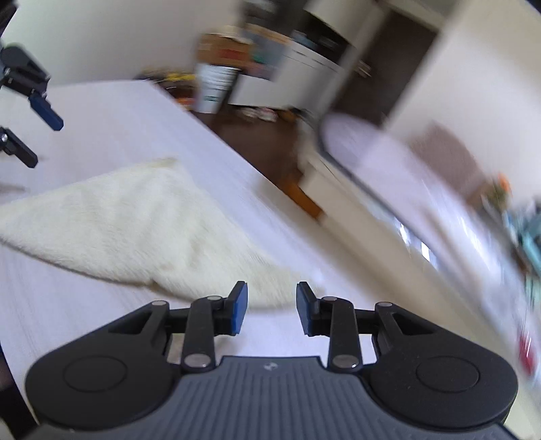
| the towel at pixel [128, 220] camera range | 23.0 centimetres |
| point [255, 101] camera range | 214.7 centimetres |
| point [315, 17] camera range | 177.6 centimetres |
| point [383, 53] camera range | 232.0 centimetres |
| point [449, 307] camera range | 21.8 centimetres |
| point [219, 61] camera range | 158.6 centimetres |
